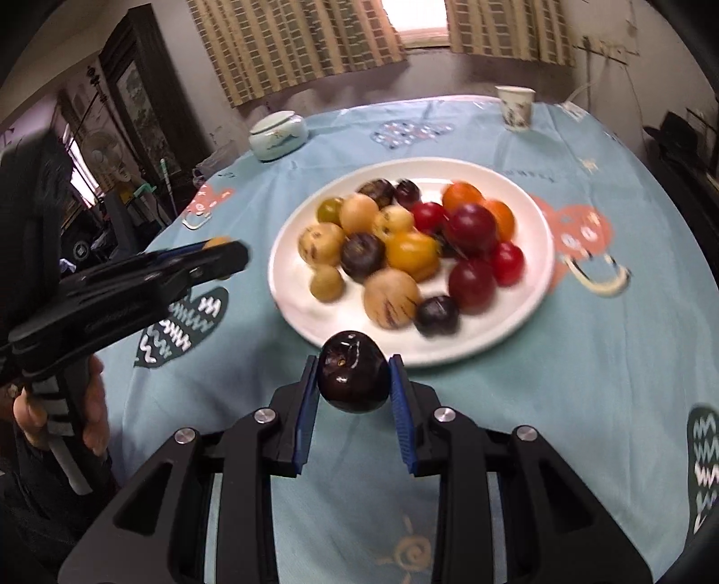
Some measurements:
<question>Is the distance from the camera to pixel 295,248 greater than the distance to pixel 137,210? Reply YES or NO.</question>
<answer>NO</answer>
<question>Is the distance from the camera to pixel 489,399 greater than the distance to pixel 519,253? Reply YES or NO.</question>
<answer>NO</answer>
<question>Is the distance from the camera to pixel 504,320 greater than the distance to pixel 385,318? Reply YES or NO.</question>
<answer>NO</answer>
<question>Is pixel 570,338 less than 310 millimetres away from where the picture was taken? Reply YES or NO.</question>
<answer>YES</answer>
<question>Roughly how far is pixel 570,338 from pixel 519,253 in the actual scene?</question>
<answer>approx. 77 millimetres</answer>
